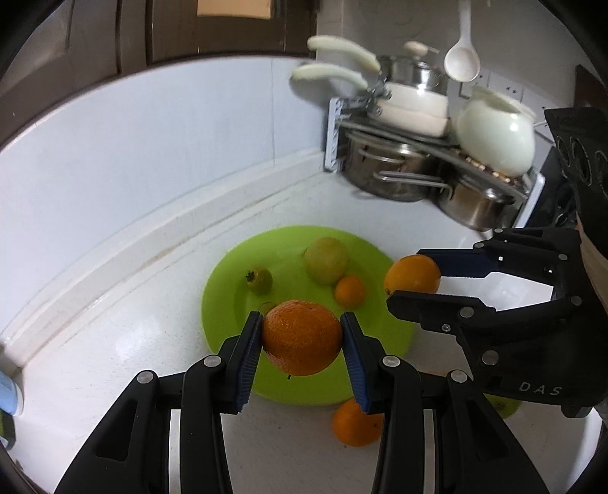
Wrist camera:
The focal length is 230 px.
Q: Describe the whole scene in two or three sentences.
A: A black gripper holds a round orange fruit above a white kitchen counter, with a green plate of assorted fruit below it. A second black gripper on the right holds another orange fruit. Pots and pans sit on a rack in the background.
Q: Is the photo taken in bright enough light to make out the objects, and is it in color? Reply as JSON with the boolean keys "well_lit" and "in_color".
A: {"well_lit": true, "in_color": true}
Q: Looking at this photo, what's the depth of the large orange located at (302, 335)? A rough figure will do.
A: 10 centimeters, roughly.
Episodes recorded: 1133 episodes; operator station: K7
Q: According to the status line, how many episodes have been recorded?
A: 1133 episodes
Q: distance camera the pale apple located at (326, 261)
A rough figure will do.
A: Approximately 23 centimeters.
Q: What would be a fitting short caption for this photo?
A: Two grippers handling fruit in a kitchen
